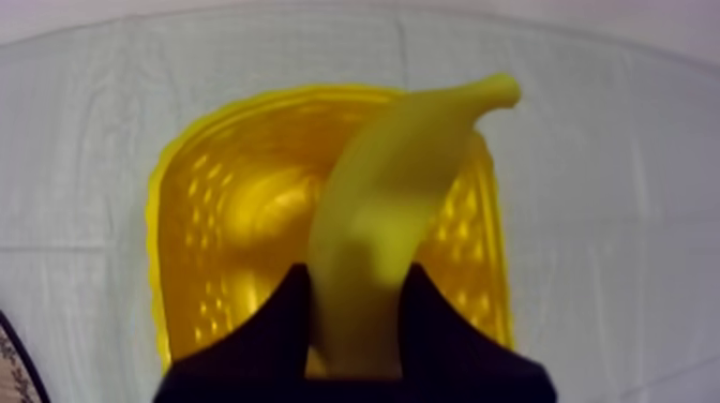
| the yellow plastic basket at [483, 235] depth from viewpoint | 22.8 cm |
